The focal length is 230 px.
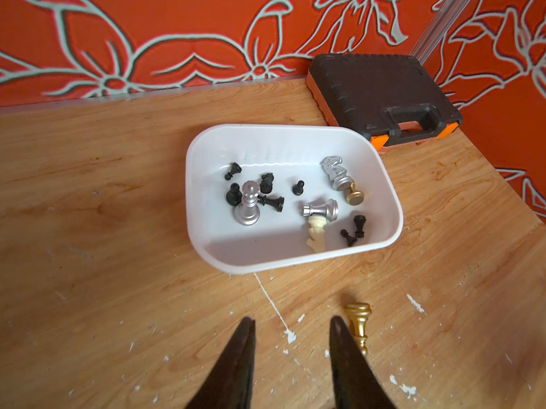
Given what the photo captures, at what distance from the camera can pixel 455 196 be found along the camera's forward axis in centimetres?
39.5

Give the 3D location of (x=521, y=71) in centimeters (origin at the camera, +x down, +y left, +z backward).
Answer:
(-26.1, -52.1, -43.1)

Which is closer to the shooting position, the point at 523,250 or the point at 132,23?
the point at 132,23

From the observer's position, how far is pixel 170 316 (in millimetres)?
240

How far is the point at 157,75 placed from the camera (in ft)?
1.199

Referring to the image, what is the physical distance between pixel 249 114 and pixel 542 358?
1.764 ft

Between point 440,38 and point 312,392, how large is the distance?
75.1cm

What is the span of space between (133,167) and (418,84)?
0.511 meters

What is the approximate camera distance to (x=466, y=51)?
500mm

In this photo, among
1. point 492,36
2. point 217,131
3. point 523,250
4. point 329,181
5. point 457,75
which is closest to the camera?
point 217,131

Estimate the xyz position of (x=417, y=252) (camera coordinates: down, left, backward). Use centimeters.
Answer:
(6.6, -21.6, -32.8)

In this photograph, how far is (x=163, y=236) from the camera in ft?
0.890

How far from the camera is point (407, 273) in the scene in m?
0.310

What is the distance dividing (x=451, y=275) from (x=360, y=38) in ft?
1.541

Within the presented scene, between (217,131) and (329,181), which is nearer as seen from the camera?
(217,131)

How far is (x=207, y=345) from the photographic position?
235 millimetres

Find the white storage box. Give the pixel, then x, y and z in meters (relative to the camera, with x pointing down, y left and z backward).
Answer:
[296, 258], at (0.048, -0.024, -0.219)

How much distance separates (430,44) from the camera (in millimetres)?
550
